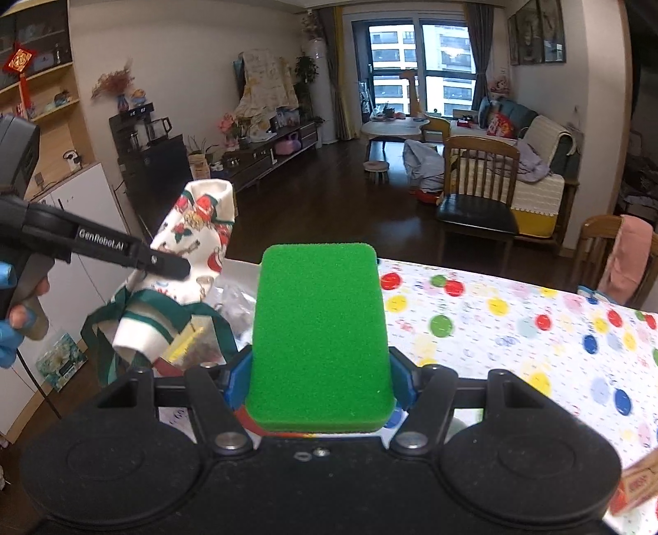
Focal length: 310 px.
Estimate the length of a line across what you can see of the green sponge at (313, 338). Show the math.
Real size ≈ 6.0 cm
Endpoints: (253, 339), (386, 337)
Apparent size = sqrt((386 - 253)^2 + (339 - 337)^2) = 133 px
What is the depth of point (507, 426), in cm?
5.4
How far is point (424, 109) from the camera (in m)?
4.04
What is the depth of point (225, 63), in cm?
254.1
